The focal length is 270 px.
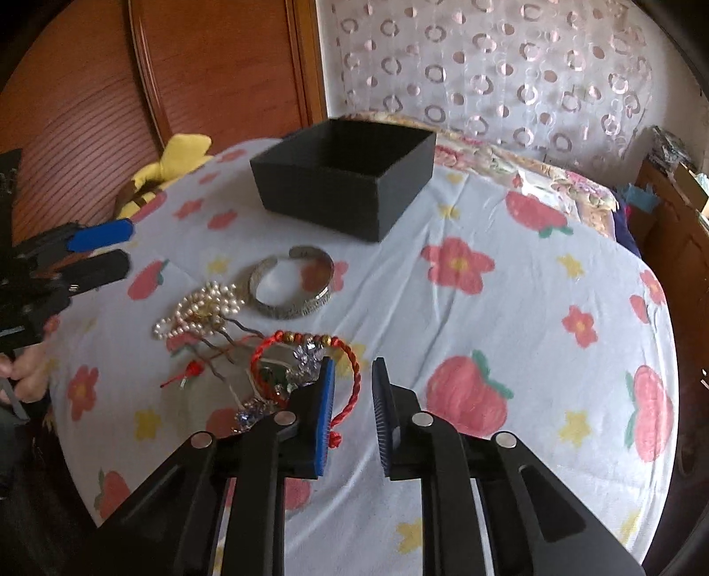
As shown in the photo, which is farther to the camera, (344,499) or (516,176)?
(516,176)

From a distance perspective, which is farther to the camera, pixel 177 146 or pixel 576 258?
pixel 177 146

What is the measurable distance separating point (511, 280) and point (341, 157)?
230mm

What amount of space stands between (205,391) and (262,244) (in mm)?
128

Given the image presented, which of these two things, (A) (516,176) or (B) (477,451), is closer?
(B) (477,451)

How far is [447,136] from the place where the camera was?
3.424 ft

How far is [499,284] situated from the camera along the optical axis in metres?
0.176

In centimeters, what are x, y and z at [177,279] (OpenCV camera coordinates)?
(-15.3, -1.7, 20.2)

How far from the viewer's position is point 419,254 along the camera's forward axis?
198 millimetres

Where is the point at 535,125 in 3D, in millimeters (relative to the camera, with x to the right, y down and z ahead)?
(1209, -1158, 1238)

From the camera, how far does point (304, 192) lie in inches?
7.98

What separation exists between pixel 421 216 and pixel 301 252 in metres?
0.109

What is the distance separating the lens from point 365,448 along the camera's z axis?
0.120 m

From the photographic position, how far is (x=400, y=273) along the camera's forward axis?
0.188 meters

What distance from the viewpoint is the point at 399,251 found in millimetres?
201

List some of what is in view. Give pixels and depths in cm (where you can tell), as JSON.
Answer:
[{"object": "yellow plush toy", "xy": [171, 161], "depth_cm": 51.1}, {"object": "wooden wardrobe", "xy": [178, 76]}, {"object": "black open box", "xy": [344, 175], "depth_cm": 17.1}, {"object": "red cord bracelet", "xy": [351, 371]}, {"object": "silver bangle", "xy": [289, 288]}, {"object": "pearl necklace", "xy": [201, 307]}]

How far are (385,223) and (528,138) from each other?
6.350 ft

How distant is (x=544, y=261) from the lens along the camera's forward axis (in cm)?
18.8
